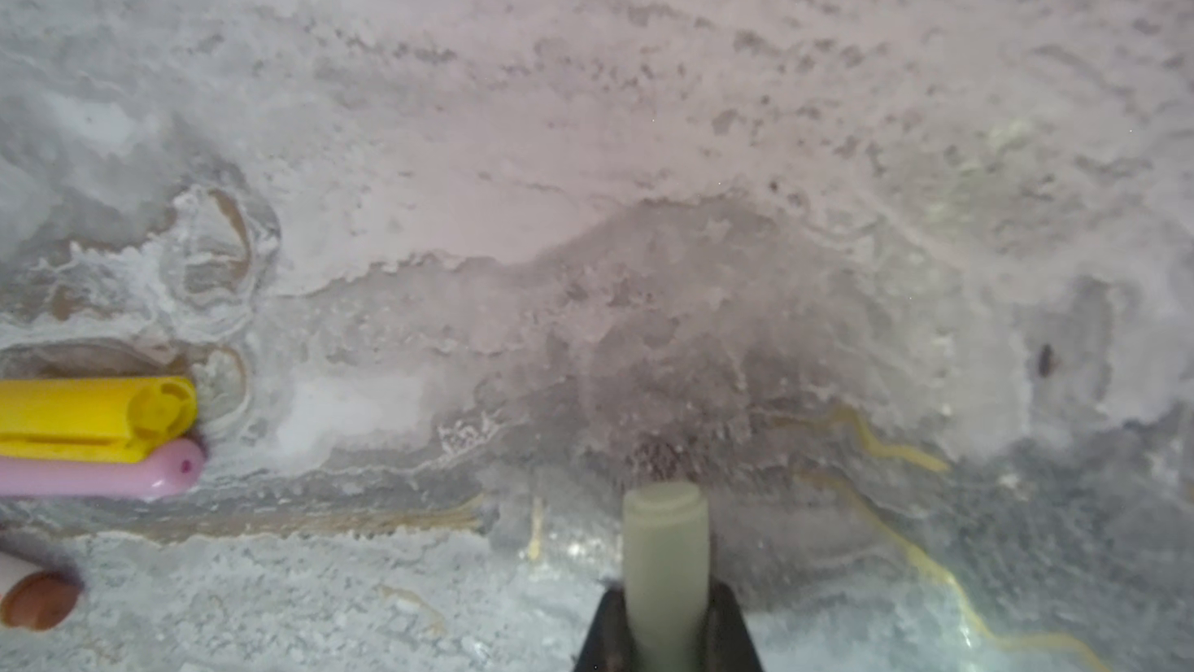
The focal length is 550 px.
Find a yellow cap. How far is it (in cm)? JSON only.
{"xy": [36, 418], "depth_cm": 10.1}
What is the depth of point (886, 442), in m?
0.088
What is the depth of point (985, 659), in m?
0.095
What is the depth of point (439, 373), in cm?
9.8
